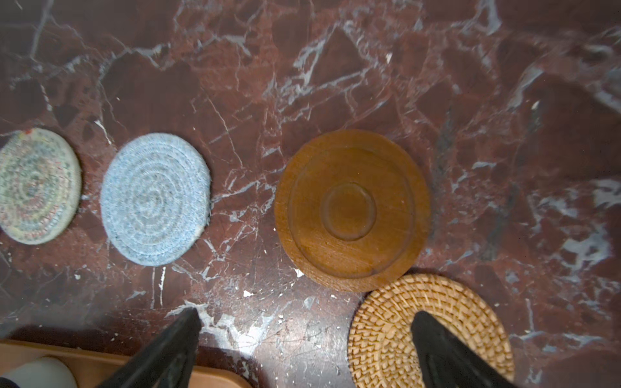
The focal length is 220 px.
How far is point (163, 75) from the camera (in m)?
0.20
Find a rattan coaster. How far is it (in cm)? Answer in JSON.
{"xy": [382, 356], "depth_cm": 15.8}
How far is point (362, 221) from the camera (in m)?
0.16
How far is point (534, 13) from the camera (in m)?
0.15
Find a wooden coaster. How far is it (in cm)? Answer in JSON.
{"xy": [352, 205], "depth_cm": 16.0}
